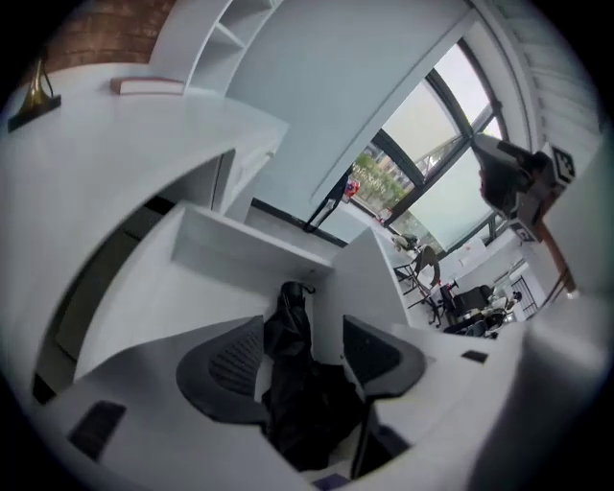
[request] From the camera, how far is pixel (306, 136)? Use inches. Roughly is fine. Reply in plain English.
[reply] The camera sees pixel (306, 136) at a depth of 34 inches.
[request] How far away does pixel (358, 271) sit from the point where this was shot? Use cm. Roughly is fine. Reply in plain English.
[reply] The camera is separated from pixel (358, 271) by 24 centimetres.
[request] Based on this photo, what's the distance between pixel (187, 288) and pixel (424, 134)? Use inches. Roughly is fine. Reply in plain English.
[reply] Measured point to point, pixel (187, 288) and pixel (424, 134) are 79 inches apart.
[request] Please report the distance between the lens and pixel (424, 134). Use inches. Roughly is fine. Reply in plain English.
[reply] The camera sees pixel (424, 134) at a depth of 40 inches.
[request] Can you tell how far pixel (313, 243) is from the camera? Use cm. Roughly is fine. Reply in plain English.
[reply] The camera sees pixel (313, 243) at a depth of 144 centimetres.
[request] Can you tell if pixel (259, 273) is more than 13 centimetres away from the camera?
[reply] Yep.
